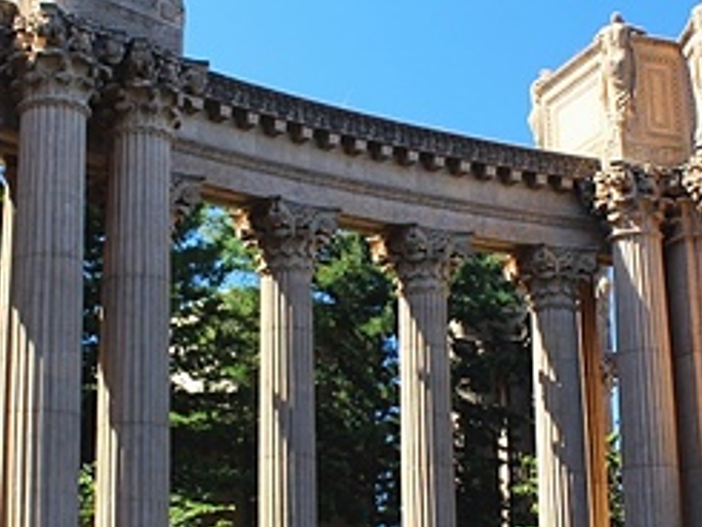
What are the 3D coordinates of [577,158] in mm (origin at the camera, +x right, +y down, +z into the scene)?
(5824, -2688, 39673)

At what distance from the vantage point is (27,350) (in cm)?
2769

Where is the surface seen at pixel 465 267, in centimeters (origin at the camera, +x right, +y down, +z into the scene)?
(382, 15, 5146)

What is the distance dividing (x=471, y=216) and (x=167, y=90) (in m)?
10.8

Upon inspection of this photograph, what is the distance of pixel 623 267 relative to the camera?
3824 cm

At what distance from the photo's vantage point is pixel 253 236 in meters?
35.9

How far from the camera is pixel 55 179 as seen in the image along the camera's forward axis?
93.5ft

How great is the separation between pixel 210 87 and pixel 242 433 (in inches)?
637

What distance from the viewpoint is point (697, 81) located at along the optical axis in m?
38.5

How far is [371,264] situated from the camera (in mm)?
50720

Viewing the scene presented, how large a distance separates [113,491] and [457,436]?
23.6 m

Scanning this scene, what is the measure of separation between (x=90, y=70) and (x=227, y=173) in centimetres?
614

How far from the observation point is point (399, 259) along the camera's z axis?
124ft

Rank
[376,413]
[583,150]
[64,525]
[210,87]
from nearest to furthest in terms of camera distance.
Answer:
[64,525]
[210,87]
[583,150]
[376,413]

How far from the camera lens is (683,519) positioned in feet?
123

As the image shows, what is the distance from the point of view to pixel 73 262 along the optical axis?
93.0 feet

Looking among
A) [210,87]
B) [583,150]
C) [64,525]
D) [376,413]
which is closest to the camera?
[64,525]

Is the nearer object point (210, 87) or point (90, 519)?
point (210, 87)

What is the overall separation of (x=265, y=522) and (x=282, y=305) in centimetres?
495

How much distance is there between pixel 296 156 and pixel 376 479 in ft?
57.8

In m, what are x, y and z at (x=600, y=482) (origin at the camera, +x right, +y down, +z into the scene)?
(6.37, 5.60, 39.27)

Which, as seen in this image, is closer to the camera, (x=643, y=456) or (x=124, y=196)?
(x=124, y=196)

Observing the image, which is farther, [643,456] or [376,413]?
[376,413]
